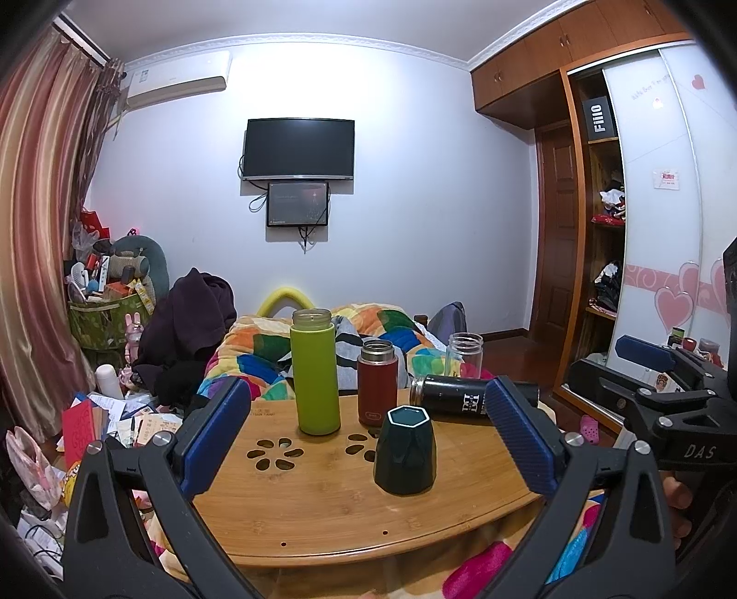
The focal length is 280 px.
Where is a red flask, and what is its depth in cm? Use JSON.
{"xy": [378, 385], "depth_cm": 39.1}
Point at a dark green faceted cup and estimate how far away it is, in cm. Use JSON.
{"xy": [406, 454], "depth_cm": 25.7}
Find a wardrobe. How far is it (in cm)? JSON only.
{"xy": [599, 286], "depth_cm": 126.4}
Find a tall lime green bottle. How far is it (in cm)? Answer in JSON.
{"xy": [316, 371], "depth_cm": 36.6}
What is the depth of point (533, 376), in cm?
177.0
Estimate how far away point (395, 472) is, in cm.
26.0
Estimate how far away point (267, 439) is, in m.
0.358
